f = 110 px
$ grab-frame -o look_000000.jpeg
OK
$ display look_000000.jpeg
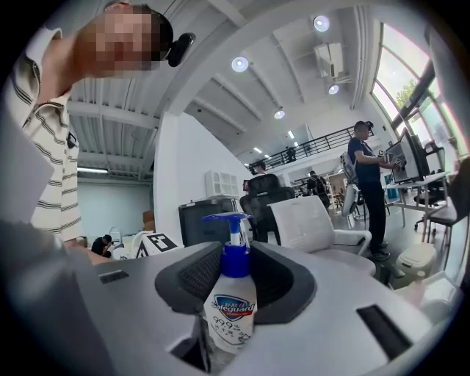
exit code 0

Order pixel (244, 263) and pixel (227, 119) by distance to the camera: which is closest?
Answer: Pixel (244, 263) is the nearer one.
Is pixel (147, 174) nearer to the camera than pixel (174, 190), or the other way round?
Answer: Pixel (174, 190) is in front.
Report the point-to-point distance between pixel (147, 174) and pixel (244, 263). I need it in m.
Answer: approx 4.11 m
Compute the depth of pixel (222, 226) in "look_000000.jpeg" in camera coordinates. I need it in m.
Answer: Approximately 1.03 m.
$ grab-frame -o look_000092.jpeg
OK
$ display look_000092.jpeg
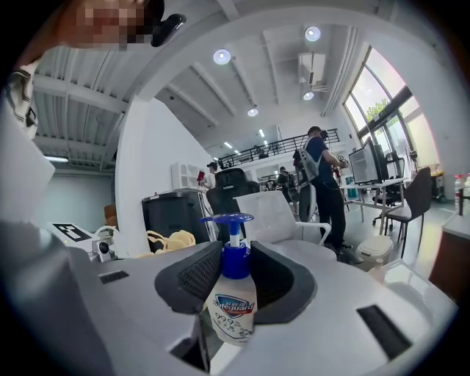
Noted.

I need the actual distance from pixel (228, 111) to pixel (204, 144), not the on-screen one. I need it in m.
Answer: approx 2.55 m
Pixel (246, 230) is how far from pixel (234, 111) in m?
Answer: It's about 6.28 m.
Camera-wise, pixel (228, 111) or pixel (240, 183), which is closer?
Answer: Looks like pixel (240, 183).
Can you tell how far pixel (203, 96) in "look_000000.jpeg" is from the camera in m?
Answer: I'd say 4.17 m.
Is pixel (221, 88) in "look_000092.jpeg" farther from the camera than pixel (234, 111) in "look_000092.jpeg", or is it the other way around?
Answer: I'd go with pixel (234, 111) in "look_000092.jpeg".
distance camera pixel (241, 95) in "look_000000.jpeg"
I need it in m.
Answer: I'd estimate 4.27 m.
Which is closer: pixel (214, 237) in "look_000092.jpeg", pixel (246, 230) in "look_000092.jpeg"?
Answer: Pixel (246, 230) in "look_000092.jpeg" is nearer the lens.
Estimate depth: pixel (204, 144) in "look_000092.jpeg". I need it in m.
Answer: That's 6.75 m.
